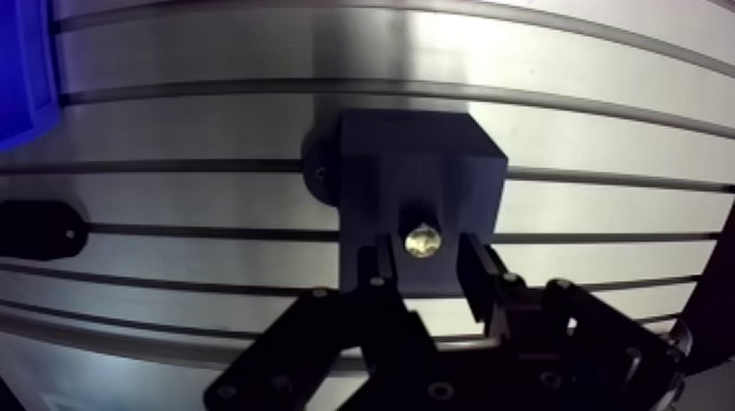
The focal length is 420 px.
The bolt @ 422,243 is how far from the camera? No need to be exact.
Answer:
0.18 metres
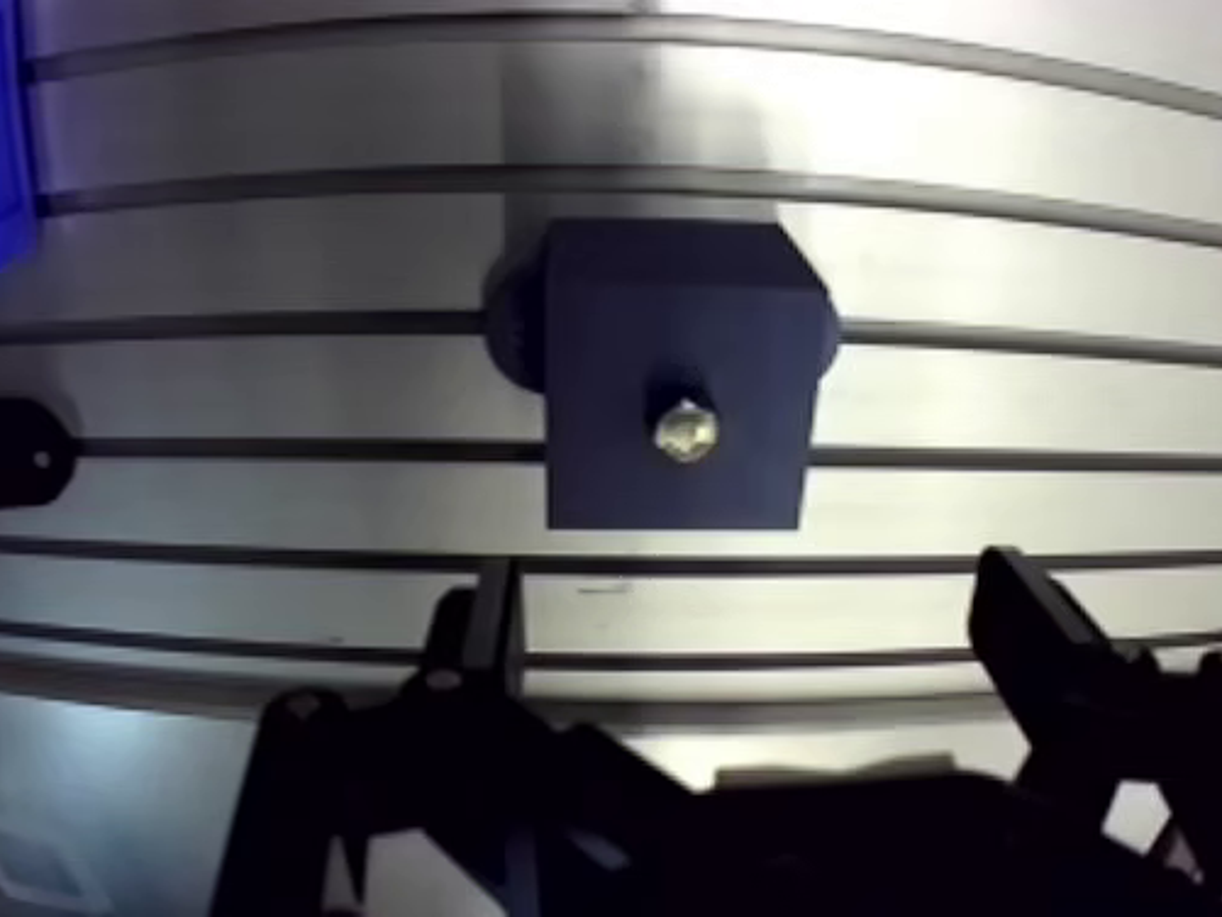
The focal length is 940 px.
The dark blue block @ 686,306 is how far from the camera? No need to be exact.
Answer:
0.24 metres
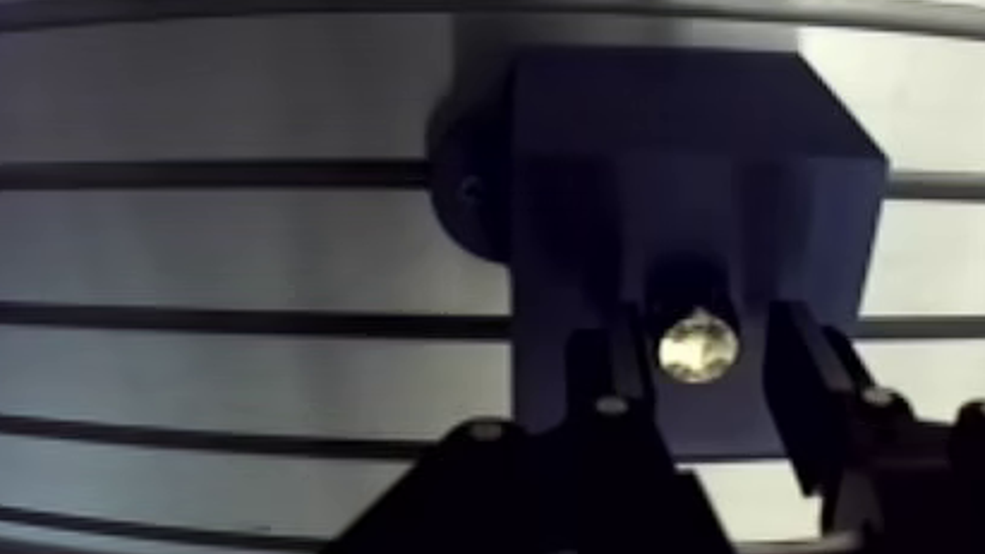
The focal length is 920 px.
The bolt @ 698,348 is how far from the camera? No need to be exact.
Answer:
0.18 metres
